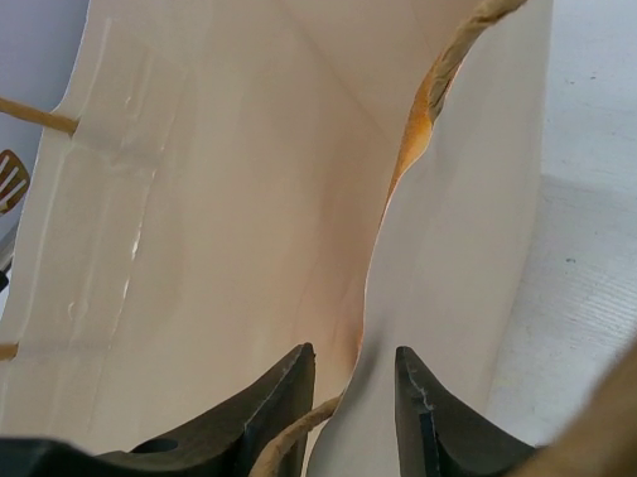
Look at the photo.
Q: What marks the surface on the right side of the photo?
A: Small dark specks
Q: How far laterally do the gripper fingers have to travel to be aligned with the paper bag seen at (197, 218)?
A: 0.074 meters to the left
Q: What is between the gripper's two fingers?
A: The edge of a paper bag
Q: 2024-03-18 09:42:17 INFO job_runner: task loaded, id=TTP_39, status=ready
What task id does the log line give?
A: TTP_39
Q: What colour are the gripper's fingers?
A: Black
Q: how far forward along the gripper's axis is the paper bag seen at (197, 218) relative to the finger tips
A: around 0.087 meters
